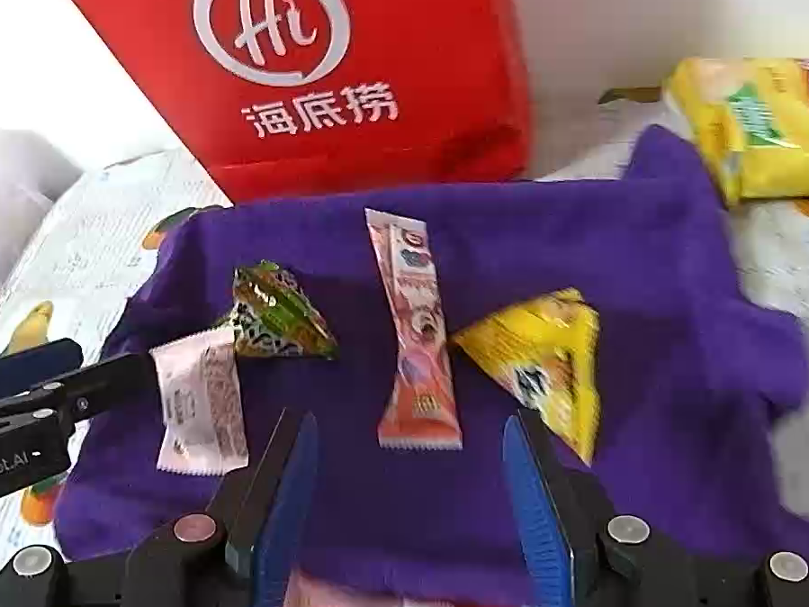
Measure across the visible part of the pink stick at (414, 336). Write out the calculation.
Actual size ≈ 12.3 cm
Edge pixels: (408, 217), (420, 449)
Apparent size = √((420 − 408)² + (449 − 217)²) = 232 px
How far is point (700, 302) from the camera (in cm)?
23.7
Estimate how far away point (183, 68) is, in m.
0.289
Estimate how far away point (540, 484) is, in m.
0.085
